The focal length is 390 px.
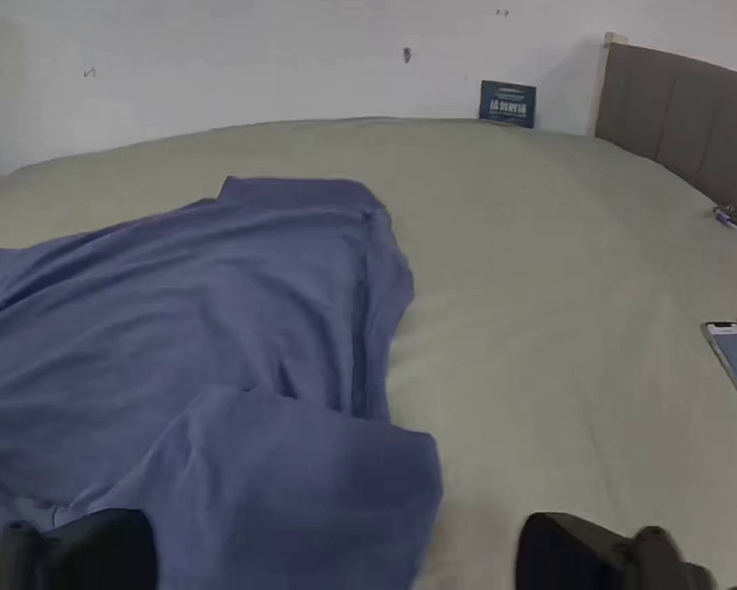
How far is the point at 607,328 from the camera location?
0.318 metres

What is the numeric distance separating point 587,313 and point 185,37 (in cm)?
118.7

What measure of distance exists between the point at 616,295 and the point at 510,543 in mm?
287

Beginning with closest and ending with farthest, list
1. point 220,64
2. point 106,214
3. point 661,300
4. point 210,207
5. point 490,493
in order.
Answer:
point 490,493, point 661,300, point 210,207, point 106,214, point 220,64

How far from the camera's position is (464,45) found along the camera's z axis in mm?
953

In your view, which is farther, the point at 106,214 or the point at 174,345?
the point at 106,214

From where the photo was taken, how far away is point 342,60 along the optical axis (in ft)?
3.196

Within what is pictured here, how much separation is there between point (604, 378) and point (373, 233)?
0.858 ft

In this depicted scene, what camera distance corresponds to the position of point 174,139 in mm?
962

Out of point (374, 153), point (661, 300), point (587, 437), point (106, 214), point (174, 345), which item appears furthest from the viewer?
point (374, 153)

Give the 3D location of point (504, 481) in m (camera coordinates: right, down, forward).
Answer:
(0.087, 0.113, 0.214)

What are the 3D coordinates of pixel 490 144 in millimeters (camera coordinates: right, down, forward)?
(264, -327, 781)

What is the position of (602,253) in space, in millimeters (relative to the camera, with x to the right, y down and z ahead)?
(283, -56, 417)

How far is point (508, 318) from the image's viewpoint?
1.075 feet

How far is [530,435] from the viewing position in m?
0.239

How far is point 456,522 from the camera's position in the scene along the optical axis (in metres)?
0.193

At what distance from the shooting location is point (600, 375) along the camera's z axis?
27.7 cm

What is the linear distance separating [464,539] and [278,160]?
0.653 meters

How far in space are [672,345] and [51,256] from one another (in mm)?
695

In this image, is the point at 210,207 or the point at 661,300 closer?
the point at 661,300

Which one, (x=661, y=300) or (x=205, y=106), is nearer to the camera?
(x=661, y=300)

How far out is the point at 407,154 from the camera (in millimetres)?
694

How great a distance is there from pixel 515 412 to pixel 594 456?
6.6 centimetres
